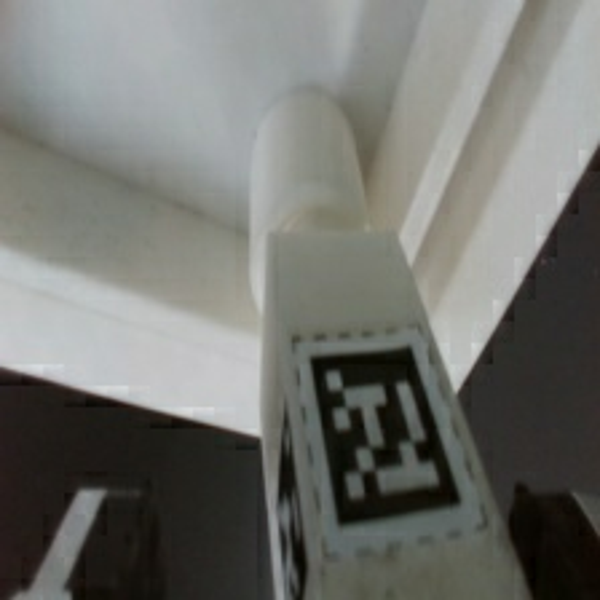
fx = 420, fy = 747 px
**Question:** What's the 3D distance point (408, 571) to point (143, 285)? Tell me briefly.
**Answer:** Somewhere around 3.2 inches.

**Question:** Depth to point (290, 49), please. Answer in a sentence.
**Answer:** It's roughly 4.5 inches from the lens.

**Question:** Which of these two is further from the camera: point (370, 172), point (504, 95)? Answer in a sentence.
**Answer:** Point (370, 172) is deeper.

